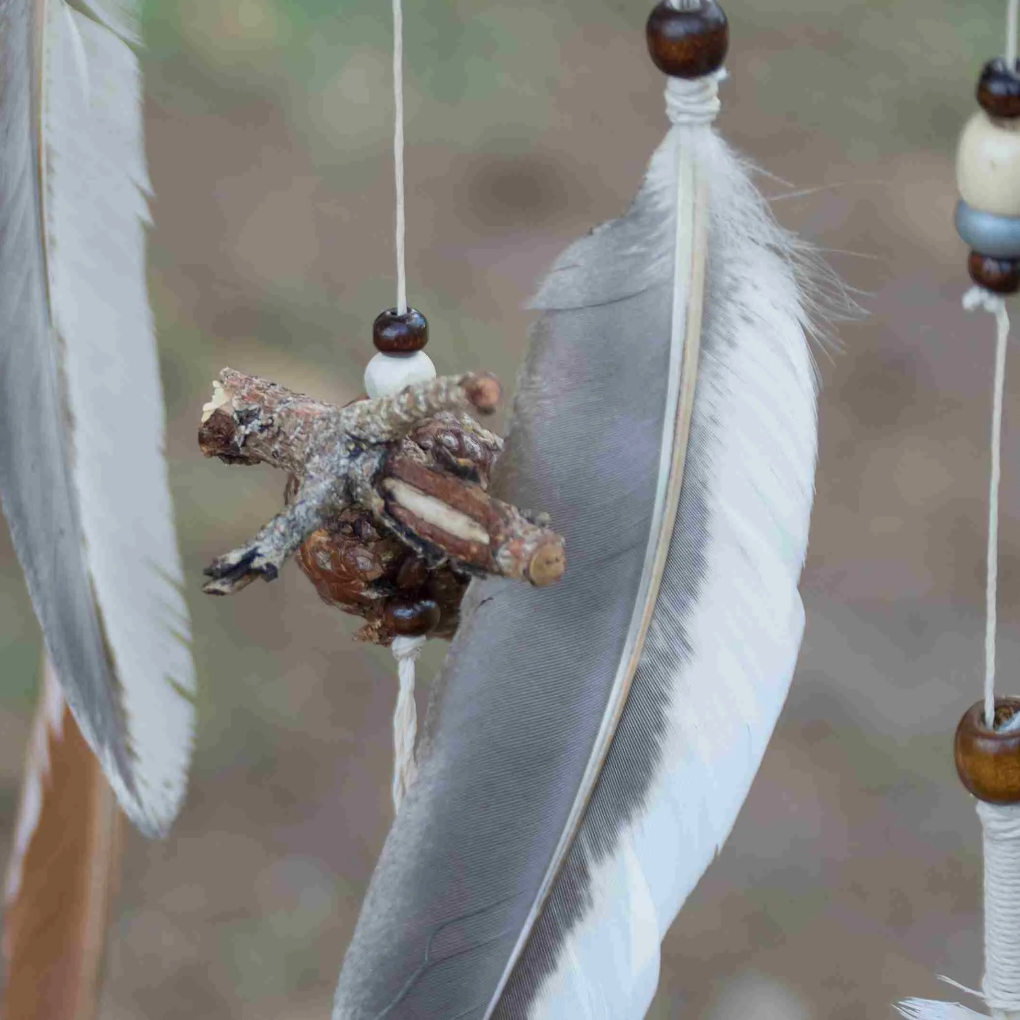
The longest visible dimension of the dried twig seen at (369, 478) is 5.0 cm.
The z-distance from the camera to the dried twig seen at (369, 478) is 31.1 cm.
